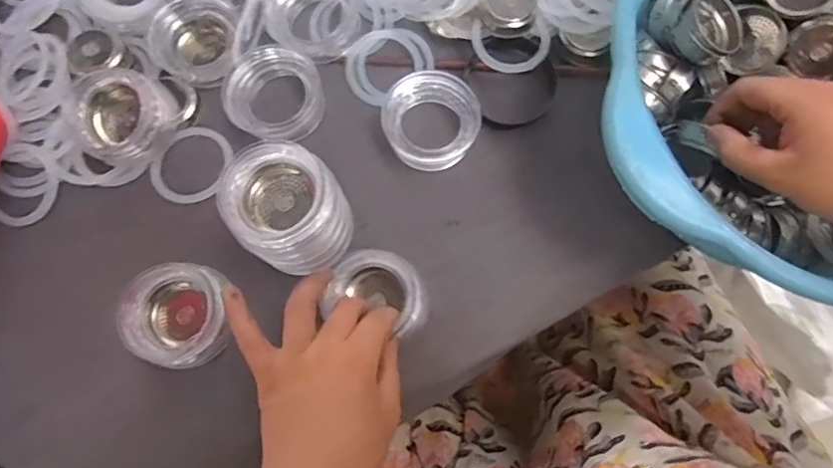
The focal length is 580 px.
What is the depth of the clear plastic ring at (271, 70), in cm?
42.7
